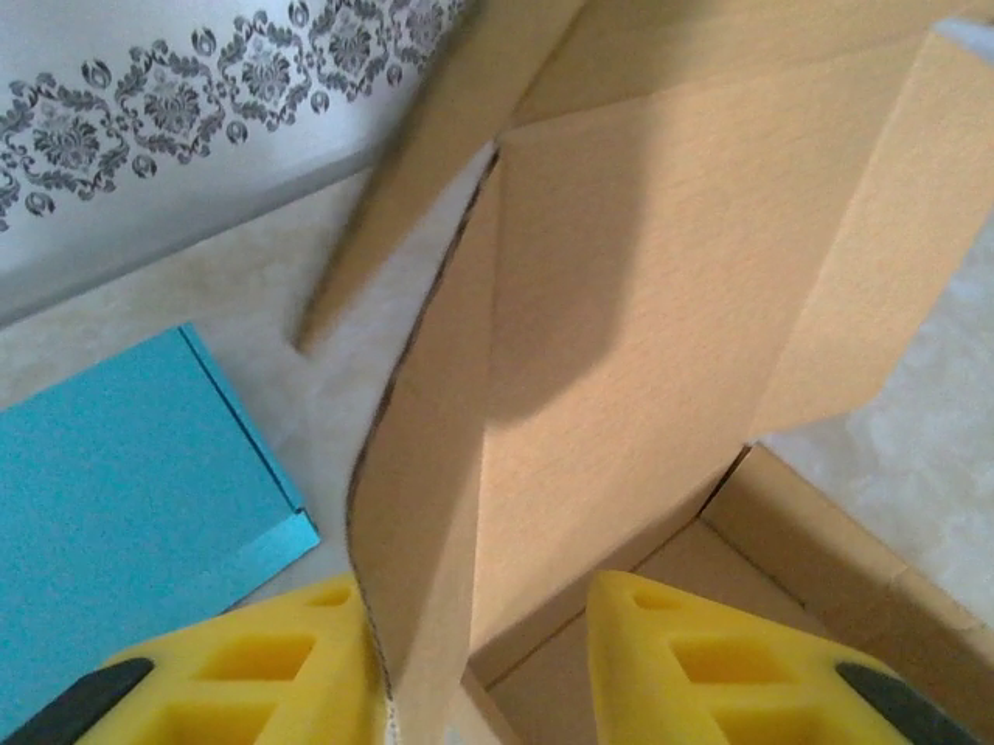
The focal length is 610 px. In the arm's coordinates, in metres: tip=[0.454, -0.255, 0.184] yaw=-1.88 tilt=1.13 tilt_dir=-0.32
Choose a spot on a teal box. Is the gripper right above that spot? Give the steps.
Teal box: pixel (149, 511)
Spot straight below the gripper: (482, 714)
Offset right in the image ≈ -0.136 m
Offset up in the image ≈ 0.079 m
Image right, in the arm's axes = (cos(yaw), sin(yaw)) = (cos(-1.88), sin(-1.88)) = (-0.304, -0.953)
Image up, in the arm's axes = (-sin(yaw), cos(yaw)) = (0.953, -0.304)
Move = offset right × image right + offset up × image up = -0.136 × (-0.304, -0.953) + 0.079 × (0.953, -0.304) = (0.117, 0.106) m
Target = tip + move = (0.454, -0.255) + (0.117, 0.106) = (0.571, -0.149) m
Distance to move = √(0.117² + 0.106²) = 0.158 m
Lined up (within 0.02 m)? 0.158 ≥ 0.02, so no
